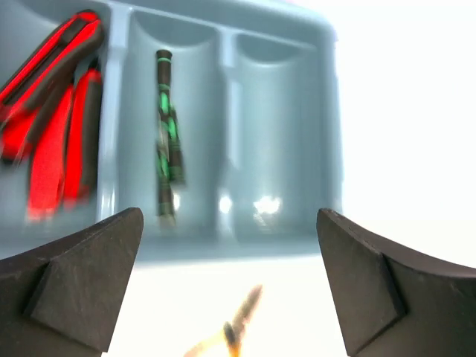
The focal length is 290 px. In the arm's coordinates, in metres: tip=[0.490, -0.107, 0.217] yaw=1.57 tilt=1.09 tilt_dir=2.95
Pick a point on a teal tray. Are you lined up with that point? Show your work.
Teal tray: pixel (260, 249)
Going straight down, the gripper lands at: (178, 224)
Offset right in the picture ≈ 0.071 m
Offset up in the picture ≈ -0.026 m
Picture right, in the arm's axes = (cos(yaw), sin(yaw)) = (cos(1.57), sin(1.57)) = (0.001, 1.000)
Picture up, in the arm's axes = (-sin(yaw), cos(yaw)) = (-1.000, 0.001)
Move = offset right × picture right + offset up × picture up = 0.071 × (0.001, 1.000) + (-0.026) × (-1.000, 0.001) = (0.026, 0.071) m
New position = tip + move = (0.490, -0.107) + (0.026, 0.071) = (0.516, -0.036) m
Length of the move = √(0.026² + 0.071²) = 0.076 m
Lined up (within 0.02 m)? 0.076 ≥ 0.02, so no
